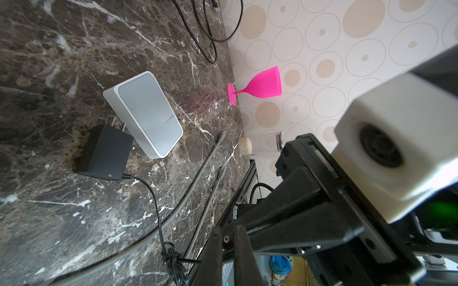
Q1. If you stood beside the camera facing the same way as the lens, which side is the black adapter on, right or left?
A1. left

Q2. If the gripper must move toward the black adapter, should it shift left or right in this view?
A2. left

